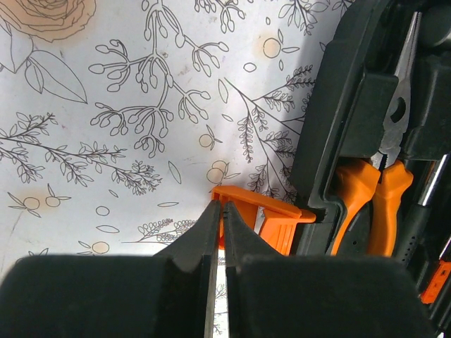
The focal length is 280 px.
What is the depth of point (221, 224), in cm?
13.3
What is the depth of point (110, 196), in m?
0.14
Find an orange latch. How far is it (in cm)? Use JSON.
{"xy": [282, 216], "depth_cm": 12.6}
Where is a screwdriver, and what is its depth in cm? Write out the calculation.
Location: (417, 217)
Opposite edges: (413, 204), (430, 212)
Size in the image = sqrt((430 - 413)^2 + (212 - 204)^2) = 19 px
Physical size ≈ 1.0 cm
Depth = focal length * physical size / size in the image = 280 * 1.0 / 19 = 14.7 cm
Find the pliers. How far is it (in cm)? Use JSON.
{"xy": [381, 179], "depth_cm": 14.4}
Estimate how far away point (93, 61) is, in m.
0.11
